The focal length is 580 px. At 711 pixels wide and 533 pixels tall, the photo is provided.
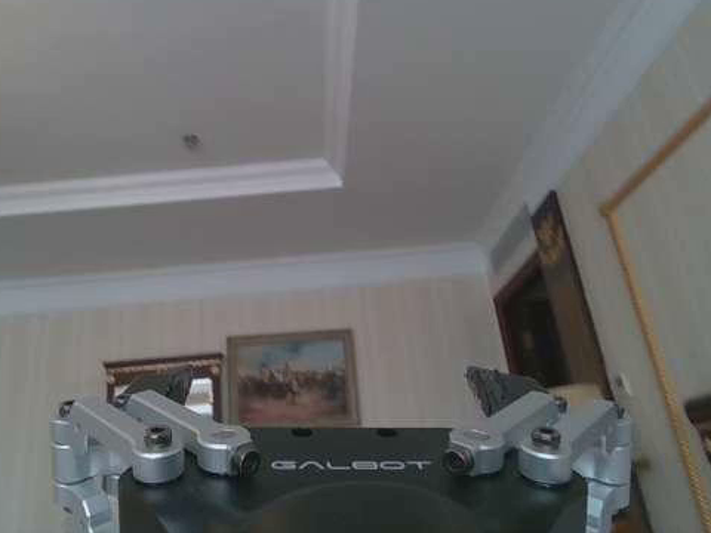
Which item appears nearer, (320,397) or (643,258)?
(643,258)

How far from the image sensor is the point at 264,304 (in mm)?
3880

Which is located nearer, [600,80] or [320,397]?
[600,80]

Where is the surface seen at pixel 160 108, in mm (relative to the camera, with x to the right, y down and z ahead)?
(-864, -701, 2478)

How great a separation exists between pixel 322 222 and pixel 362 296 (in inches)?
26.87

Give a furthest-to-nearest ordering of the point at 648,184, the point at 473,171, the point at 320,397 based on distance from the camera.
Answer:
the point at 320,397, the point at 473,171, the point at 648,184

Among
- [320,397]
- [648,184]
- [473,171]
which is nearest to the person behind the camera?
[648,184]

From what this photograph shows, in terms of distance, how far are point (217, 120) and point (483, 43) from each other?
120.7cm

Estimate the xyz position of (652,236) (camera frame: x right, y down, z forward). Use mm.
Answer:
(1069, -113, 2190)

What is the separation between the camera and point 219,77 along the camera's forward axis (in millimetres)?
2348

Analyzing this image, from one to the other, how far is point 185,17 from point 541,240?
2034mm

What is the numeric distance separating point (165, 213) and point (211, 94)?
3.039 ft

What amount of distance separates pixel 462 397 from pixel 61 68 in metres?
2.866

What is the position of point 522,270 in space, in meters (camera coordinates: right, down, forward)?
(0.938, 0.017, 3.395)

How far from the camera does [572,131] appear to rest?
8.792 feet

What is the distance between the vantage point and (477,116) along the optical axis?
2.679 metres

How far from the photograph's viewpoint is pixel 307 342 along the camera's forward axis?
3.786m

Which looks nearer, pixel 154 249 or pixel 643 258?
pixel 643 258

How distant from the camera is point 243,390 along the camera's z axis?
3.643 metres

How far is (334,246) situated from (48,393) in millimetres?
2070

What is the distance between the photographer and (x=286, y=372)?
3.705 metres

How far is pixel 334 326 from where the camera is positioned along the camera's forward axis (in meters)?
3.855

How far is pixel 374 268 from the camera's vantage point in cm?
402.2
